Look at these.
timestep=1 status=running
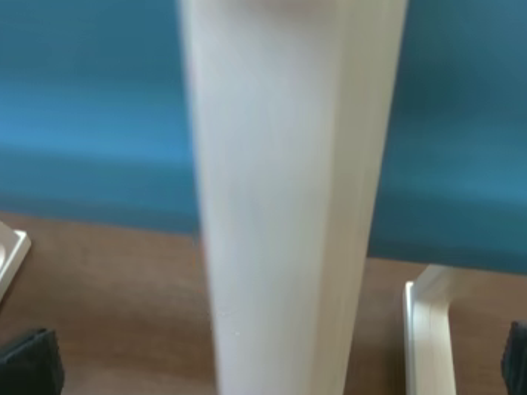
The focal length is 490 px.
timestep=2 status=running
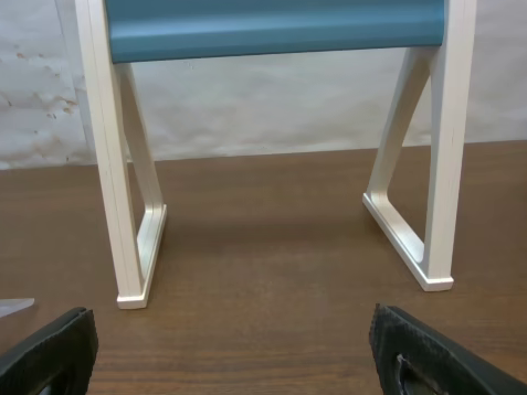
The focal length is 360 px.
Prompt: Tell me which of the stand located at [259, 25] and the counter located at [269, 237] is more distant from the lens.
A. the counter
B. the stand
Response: A

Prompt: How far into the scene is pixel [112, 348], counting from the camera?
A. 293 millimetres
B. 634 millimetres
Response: A

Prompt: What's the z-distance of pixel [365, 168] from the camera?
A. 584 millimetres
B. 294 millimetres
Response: A

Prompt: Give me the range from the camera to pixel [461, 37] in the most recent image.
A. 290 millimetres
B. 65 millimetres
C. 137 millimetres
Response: A

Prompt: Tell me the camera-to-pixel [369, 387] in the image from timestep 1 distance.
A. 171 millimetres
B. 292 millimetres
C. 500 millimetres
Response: B

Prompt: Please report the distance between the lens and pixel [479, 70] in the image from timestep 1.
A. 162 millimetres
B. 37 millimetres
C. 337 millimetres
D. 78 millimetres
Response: D

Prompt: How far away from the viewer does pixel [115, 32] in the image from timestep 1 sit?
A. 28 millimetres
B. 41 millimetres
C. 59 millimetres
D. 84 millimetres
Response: D

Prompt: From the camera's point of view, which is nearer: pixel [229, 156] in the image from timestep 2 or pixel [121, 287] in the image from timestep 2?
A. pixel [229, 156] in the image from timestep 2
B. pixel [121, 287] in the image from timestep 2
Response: B

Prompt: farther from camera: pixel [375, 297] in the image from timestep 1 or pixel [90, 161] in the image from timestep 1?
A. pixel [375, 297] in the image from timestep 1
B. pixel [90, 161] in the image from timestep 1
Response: A

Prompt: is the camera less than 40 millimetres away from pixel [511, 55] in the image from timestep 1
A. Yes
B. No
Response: B

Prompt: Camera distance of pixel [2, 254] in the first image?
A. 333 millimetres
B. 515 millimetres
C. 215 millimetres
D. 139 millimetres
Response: A

